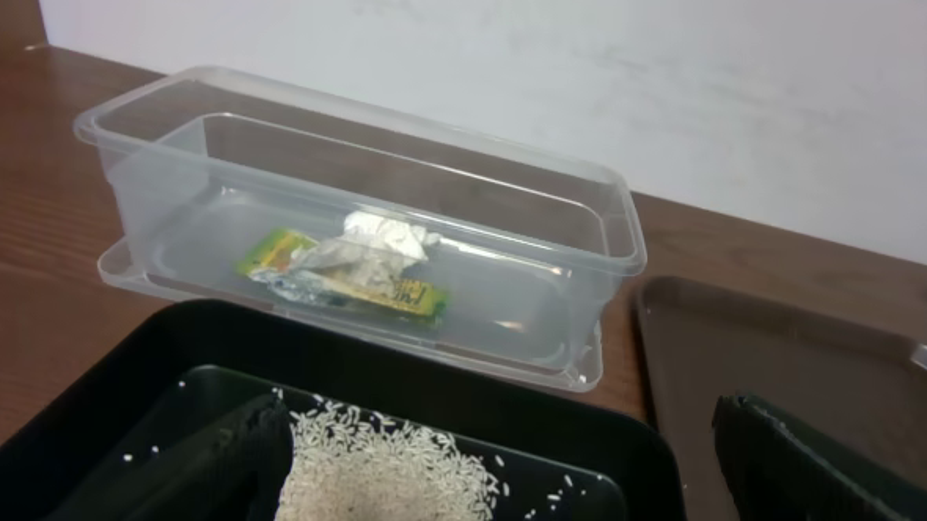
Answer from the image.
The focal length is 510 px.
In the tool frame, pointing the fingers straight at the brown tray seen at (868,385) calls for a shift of 29 cm right and 21 cm down.
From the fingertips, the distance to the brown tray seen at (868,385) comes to 44 cm.
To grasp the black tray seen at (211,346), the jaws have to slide left.
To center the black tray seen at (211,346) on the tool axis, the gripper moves 16 cm left and 10 cm down.
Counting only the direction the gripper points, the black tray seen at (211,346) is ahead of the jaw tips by 15 cm.
